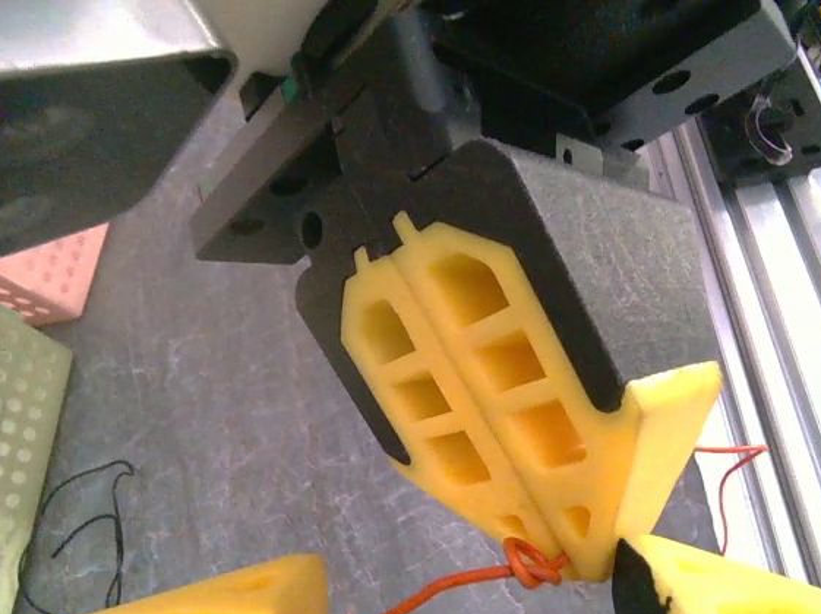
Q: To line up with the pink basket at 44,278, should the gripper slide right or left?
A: Left.
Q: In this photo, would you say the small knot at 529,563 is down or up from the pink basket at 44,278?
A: Down.
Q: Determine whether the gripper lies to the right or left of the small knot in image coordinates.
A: Left.
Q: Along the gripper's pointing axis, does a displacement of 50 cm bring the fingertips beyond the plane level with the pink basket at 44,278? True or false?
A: True.
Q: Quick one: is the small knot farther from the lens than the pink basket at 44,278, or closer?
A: Closer.
